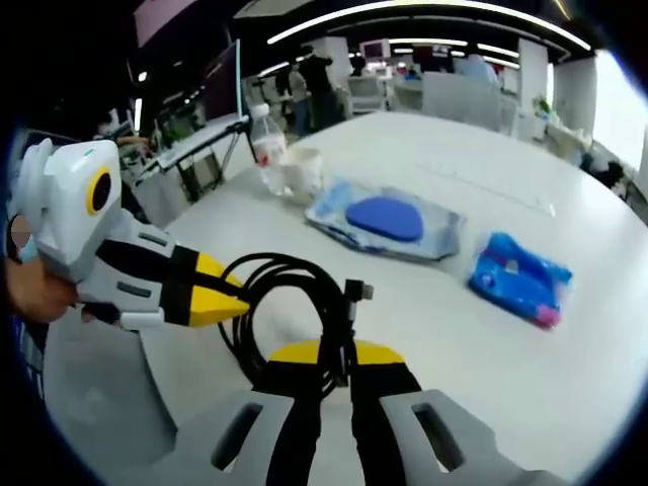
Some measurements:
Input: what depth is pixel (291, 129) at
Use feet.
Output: 13.4 feet
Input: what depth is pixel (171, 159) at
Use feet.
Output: 1.3 feet
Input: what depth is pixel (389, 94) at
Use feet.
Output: 7.0 feet
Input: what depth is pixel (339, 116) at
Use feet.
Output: 10.2 feet
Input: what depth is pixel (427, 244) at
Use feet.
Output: 0.8 feet
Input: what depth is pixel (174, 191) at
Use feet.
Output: 4.4 feet
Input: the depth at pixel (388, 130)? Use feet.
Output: 2.1 feet
